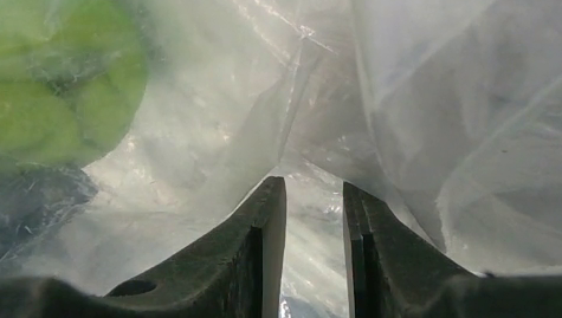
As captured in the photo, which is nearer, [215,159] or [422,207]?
[422,207]

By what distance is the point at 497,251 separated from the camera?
0.13 meters

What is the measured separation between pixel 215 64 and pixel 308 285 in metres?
0.10

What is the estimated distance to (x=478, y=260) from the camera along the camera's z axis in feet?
0.45

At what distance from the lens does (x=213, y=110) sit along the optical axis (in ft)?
0.54

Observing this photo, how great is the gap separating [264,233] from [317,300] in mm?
110

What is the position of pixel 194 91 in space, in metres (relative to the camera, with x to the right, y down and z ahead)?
(-0.026, -0.021, 0.163)

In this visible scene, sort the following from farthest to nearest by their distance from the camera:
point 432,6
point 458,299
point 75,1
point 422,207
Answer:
point 75,1
point 422,207
point 432,6
point 458,299

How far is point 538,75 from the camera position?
88mm

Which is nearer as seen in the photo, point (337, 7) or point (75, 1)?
point (337, 7)

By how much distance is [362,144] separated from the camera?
0.449 feet

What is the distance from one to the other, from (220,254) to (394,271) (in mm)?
30

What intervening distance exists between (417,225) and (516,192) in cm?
3.8

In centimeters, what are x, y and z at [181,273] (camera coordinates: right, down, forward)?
(-1.5, 1.8, 8.3)

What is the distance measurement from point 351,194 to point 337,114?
0.02m

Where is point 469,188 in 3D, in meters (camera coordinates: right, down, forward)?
(0.045, 0.007, 0.120)

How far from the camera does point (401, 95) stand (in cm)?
11.6

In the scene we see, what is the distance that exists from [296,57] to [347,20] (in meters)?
0.02

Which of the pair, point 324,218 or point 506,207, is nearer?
point 506,207

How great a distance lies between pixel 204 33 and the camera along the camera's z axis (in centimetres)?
14.6

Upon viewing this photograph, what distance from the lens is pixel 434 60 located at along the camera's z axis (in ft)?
0.34

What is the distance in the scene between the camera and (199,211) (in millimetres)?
199

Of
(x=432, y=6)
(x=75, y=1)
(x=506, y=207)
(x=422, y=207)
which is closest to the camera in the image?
(x=432, y=6)
